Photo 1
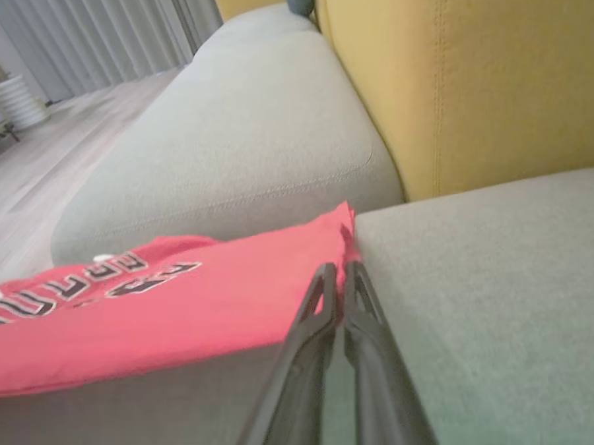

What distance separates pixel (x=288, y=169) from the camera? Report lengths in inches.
Roughly 18.8 inches.
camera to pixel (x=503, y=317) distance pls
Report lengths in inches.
7.1 inches from the camera.
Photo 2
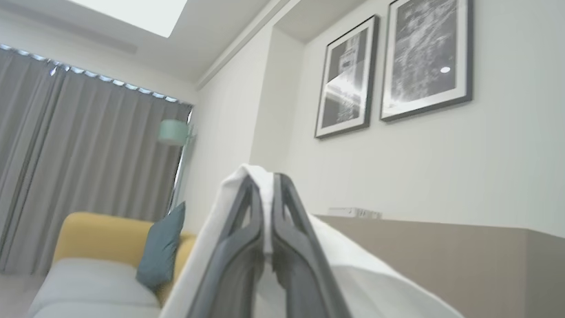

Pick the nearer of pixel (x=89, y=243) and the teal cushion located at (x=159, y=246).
Going with the teal cushion located at (x=159, y=246).
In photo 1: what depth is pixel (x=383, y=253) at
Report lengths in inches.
Roughly 10.1 inches from the viewpoint.
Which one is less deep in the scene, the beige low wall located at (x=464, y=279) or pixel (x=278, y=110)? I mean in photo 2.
The beige low wall located at (x=464, y=279) sits closer.
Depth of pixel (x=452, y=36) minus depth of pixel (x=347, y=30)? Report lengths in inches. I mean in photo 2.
Roughly -27.5 inches.
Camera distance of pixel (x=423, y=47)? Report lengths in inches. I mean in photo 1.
About 13.1 inches from the camera.
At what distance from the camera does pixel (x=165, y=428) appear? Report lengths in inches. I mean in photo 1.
Roughly 7.3 inches from the viewpoint.
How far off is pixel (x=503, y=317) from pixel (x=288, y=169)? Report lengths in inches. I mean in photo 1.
13.9 inches
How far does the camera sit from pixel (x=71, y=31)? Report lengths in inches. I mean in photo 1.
It's 125.4 inches away.
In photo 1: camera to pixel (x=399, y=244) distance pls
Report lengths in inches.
About 10.3 inches from the camera.
